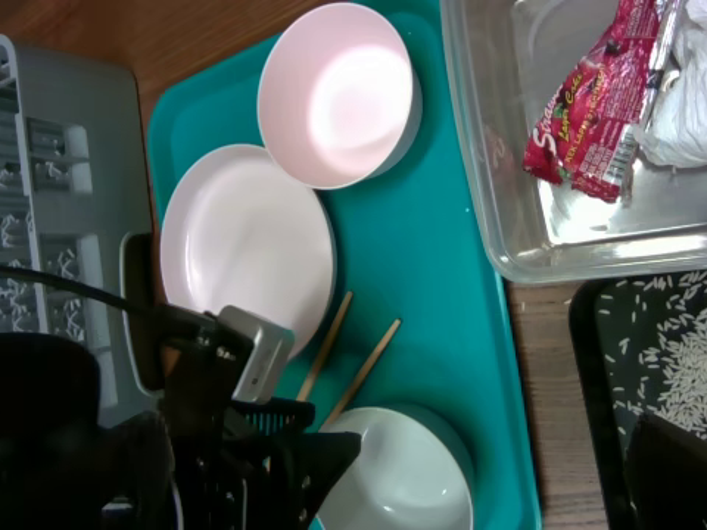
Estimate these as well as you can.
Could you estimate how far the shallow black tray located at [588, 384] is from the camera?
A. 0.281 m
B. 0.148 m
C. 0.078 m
A
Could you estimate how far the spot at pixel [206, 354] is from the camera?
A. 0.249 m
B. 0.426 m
A
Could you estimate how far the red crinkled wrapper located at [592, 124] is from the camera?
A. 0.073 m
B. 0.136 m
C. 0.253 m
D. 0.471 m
C
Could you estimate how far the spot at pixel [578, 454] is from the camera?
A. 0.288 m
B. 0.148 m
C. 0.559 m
A
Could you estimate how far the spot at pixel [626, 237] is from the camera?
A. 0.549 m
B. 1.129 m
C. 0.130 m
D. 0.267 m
D
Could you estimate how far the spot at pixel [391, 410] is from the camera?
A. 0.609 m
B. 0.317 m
B
